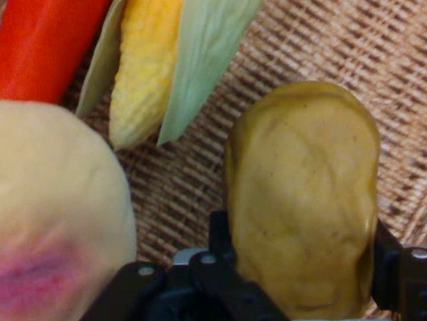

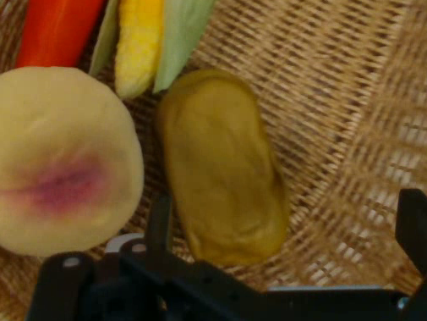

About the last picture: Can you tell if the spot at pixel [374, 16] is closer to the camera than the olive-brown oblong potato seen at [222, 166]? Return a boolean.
False

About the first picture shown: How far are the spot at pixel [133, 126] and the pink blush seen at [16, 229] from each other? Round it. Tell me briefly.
roughly 5 cm

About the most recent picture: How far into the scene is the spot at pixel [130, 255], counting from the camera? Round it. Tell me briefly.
The depth is 13 cm.

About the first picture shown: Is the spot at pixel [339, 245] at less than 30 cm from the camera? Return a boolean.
True

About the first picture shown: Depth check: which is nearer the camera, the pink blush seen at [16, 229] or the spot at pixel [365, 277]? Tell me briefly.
The pink blush seen at [16, 229] is closer.

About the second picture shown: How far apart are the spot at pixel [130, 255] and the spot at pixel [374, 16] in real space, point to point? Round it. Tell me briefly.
About 23 cm, straight-line.

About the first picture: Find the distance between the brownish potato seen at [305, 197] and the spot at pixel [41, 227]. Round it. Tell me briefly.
8 cm or so.

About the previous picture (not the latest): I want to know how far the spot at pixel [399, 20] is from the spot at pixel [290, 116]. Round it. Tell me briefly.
roughly 10 cm

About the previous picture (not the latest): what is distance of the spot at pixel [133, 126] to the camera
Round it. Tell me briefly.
The depth is 18 cm.

